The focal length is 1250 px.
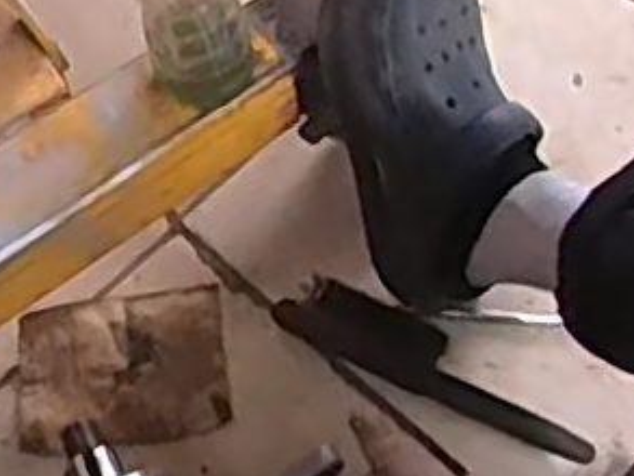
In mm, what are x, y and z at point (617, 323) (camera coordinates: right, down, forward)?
(175, 50, 725)

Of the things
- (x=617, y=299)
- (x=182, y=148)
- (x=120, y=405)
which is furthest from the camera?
(x=120, y=405)

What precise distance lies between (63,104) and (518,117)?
0.293 meters

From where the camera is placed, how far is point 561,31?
1008 mm

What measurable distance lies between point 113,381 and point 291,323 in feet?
0.420

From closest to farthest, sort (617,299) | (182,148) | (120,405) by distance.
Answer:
(617,299), (182,148), (120,405)

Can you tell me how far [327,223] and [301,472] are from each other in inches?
11.87

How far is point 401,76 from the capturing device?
0.779m

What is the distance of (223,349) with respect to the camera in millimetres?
896

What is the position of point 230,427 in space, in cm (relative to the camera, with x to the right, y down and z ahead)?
(-5.8, 12.9, 88.0)

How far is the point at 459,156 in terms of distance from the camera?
801 mm

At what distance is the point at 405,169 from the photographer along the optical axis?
82.0cm

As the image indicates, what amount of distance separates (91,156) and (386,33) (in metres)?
0.194

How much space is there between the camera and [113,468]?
72.8 centimetres

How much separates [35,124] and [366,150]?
21.0 centimetres

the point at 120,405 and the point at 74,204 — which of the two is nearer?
the point at 74,204

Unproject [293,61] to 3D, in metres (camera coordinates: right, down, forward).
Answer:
(-0.016, -0.116, 0.823)

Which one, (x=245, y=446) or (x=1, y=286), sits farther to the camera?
(x=245, y=446)

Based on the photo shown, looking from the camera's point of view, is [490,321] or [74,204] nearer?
[74,204]

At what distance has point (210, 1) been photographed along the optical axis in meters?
0.721

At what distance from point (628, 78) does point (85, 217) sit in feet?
1.472

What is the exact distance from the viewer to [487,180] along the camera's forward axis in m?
0.807

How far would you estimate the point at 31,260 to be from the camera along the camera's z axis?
78.1 cm
